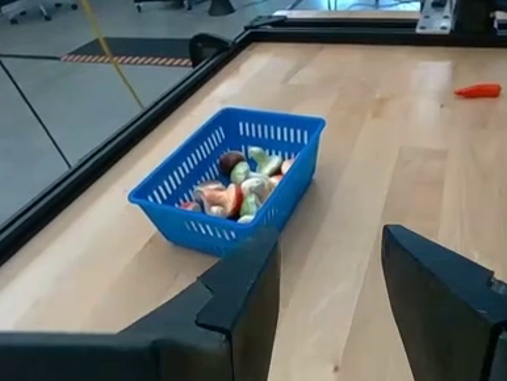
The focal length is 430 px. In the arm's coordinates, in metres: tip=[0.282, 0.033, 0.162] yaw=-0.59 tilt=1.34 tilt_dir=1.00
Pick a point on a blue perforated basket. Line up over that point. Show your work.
Blue perforated basket: at (241, 128)
Going straight down, the gripper lands: below the image
Gap right in the image ≈ -0.074 m
Gap up in the image ≈ 0.304 m
Image right, in the arm's axes = (cos(yaw), sin(yaw)) = (cos(-0.59), sin(-0.59)) = (0.831, -0.556)
Image up, in the arm's axes = (-sin(yaw), cos(yaw)) = (0.556, 0.831)
Move = gap right · image right + gap up · image up = -0.074 · (0.831, -0.556) + 0.304 · (0.556, 0.831) = (0.108, 0.294) m
New position = tip + move = (0.282, 0.033) + (0.108, 0.294) = (0.390, 0.327) m
Distance to move = √(0.108² + 0.294²) = 0.313 m
Already lined up (within 0.02 m)? 0.313 ≥ 0.02, so no
